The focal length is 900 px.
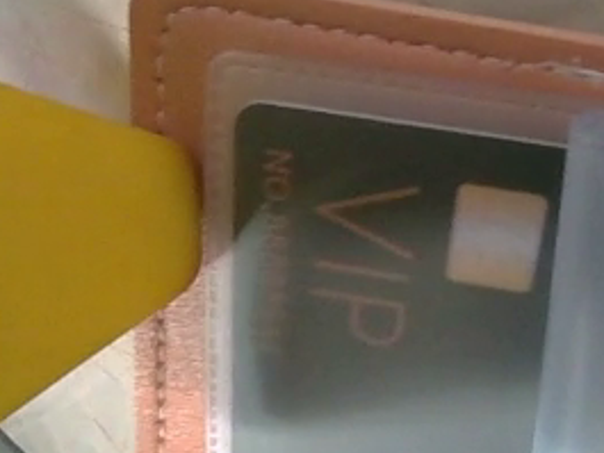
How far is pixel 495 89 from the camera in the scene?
83 mm

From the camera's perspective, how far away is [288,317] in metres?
0.101

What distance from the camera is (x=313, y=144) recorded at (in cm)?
9.2

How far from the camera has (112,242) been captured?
85 millimetres

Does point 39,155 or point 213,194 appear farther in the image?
point 213,194

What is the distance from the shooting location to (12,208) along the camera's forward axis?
0.075 m

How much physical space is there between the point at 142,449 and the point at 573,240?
6.6 cm

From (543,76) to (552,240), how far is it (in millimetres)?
16

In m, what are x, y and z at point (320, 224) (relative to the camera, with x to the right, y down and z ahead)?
(0.002, 0.000, 0.095)

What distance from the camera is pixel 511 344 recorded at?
92mm

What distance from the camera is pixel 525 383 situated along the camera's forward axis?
0.305 ft

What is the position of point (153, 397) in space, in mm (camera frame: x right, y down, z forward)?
(-19, 22, 116)

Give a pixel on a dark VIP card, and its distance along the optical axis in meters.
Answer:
[340, 315], 0.099 meters

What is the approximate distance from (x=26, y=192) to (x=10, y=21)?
0.114m

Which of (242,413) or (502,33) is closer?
(502,33)

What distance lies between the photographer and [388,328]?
9.7 centimetres
